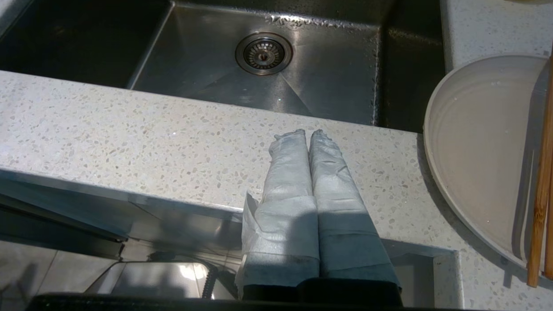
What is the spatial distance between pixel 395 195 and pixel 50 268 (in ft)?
4.20

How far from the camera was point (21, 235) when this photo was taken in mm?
640

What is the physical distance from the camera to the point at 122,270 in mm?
803

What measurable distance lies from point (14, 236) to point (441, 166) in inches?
32.50

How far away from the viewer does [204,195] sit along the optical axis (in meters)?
0.24

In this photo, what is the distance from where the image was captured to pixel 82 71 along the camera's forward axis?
0.45 meters

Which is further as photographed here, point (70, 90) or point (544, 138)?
point (70, 90)

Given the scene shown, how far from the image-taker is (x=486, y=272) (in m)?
0.21

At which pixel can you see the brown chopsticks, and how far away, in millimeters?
[544,174], 211 millimeters

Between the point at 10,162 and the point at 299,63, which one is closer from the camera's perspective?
the point at 10,162

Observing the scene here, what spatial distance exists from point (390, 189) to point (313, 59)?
1.377 feet

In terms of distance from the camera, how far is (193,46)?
0.61 meters

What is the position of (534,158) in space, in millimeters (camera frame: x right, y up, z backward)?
(215, -2, -237)

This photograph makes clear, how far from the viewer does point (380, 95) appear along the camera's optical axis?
0.54 m

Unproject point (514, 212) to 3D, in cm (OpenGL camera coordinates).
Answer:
(18.6, -4.5, -22.2)

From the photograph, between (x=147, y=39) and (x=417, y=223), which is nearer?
(x=417, y=223)

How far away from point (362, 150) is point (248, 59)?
1.358 feet

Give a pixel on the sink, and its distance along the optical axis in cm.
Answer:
(268, 80), 57.3 cm

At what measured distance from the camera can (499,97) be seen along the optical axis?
0.855ft

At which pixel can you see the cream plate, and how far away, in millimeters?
(482, 152), 244 millimeters
